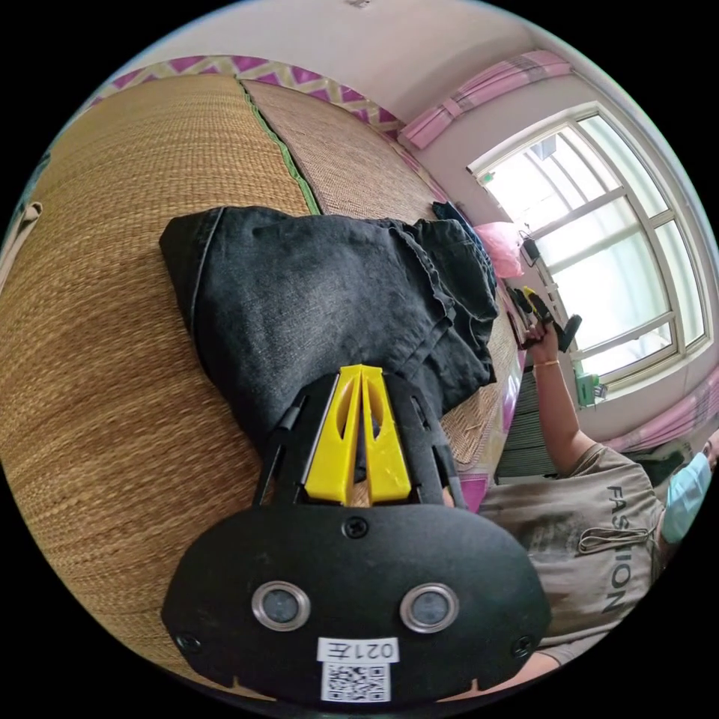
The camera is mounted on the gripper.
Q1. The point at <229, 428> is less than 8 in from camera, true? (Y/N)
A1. Y

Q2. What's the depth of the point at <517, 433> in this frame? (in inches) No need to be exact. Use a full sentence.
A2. The distance between the lens and the point at <517, 433> is 57 in.

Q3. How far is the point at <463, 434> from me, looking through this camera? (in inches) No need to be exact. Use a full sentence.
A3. Measured from the camera, the point at <463, 434> is 12 in away.

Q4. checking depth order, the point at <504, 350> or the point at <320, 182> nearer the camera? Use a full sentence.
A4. Between the point at <504, 350> and the point at <320, 182>, the one closer to the camera is the point at <320, 182>.

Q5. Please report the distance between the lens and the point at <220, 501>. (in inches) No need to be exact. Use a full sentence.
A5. The camera's distance to the point at <220, 501> comes out to 4 in.

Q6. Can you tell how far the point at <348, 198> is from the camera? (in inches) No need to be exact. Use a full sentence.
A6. The point at <348, 198> has a depth from the camera of 11 in.

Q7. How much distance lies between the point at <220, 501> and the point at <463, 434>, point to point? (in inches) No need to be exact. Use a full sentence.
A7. Measured point to point, the point at <220, 501> and the point at <463, 434> are 13 in apart.

